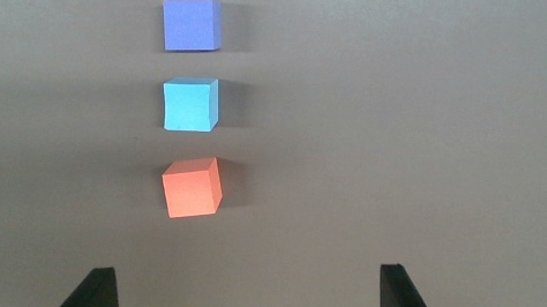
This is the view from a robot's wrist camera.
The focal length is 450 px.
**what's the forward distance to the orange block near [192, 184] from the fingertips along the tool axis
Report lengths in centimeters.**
41.2 cm

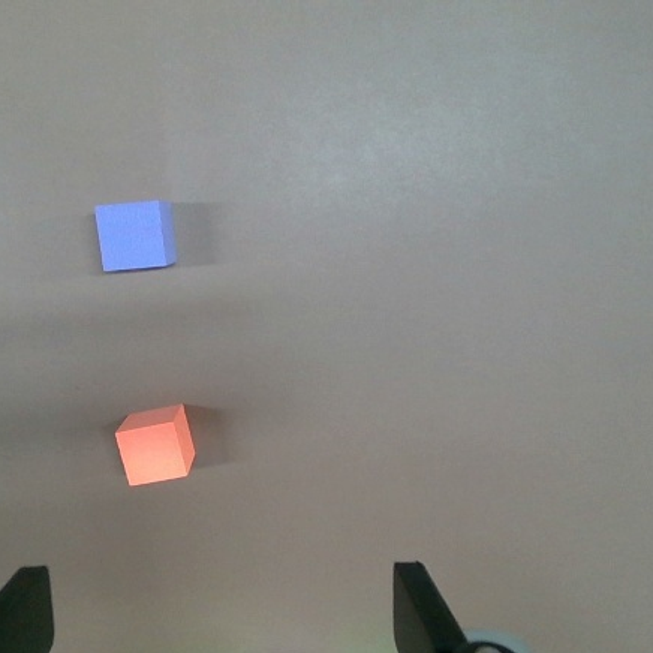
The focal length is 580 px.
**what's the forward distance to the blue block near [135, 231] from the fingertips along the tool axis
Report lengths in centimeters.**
38.6 cm

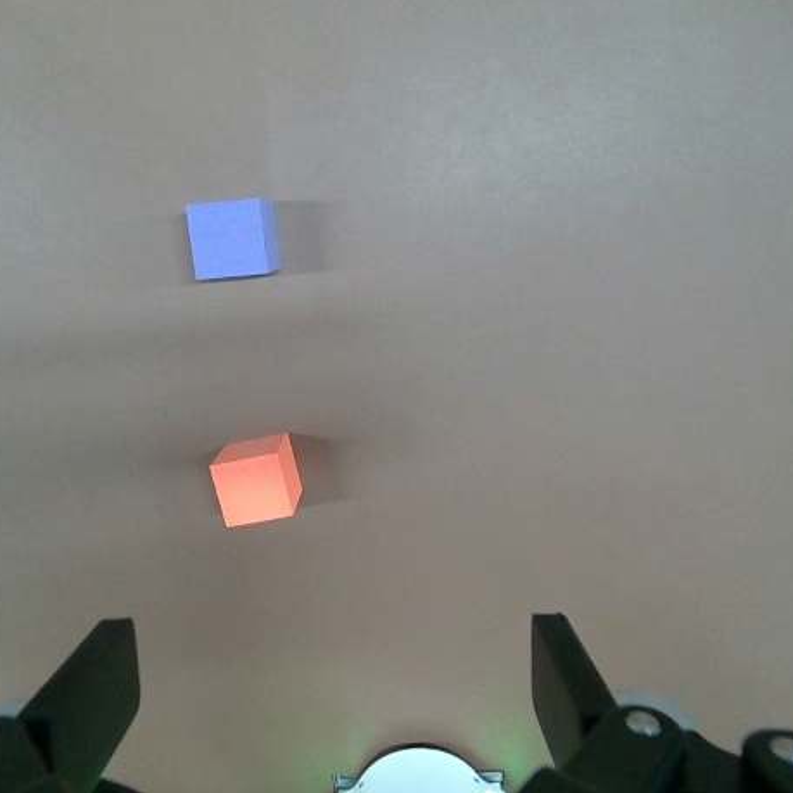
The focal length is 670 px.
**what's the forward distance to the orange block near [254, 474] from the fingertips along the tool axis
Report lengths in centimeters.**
41.9 cm

